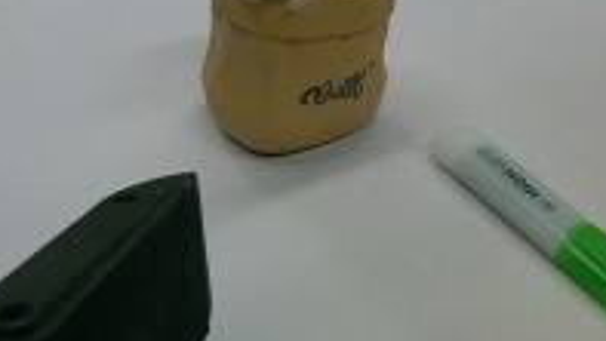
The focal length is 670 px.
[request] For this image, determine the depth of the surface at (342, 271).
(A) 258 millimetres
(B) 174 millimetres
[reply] (A)
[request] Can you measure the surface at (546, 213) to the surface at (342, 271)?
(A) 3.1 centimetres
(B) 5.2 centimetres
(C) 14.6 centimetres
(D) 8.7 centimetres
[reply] (D)
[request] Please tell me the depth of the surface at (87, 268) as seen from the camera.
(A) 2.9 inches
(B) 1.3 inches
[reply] (A)
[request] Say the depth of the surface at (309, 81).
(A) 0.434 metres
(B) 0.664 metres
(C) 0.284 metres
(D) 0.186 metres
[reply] (C)
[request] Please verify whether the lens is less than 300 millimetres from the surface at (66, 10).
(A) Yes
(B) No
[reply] (B)
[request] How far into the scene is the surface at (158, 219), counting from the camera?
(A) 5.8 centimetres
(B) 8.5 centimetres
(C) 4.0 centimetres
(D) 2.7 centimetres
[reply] (B)
